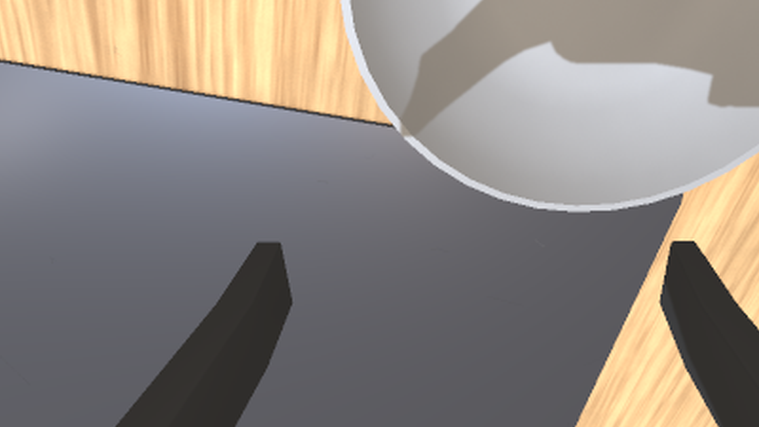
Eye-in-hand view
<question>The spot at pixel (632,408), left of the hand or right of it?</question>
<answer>right</answer>
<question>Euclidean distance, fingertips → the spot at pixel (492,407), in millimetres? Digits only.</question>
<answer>235</answer>
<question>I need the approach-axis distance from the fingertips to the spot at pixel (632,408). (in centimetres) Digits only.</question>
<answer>12.3</answer>
